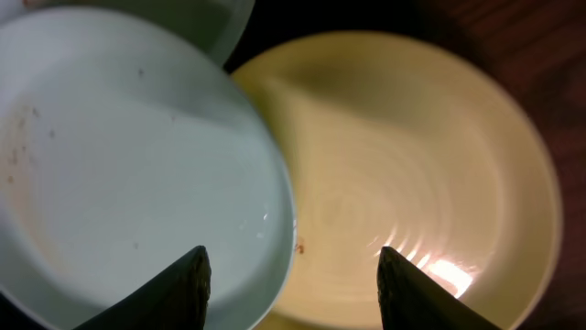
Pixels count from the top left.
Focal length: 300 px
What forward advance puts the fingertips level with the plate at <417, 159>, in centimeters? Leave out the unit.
7.4
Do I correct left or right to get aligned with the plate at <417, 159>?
right
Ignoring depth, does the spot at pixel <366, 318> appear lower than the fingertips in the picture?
yes
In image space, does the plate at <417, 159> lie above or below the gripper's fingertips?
above
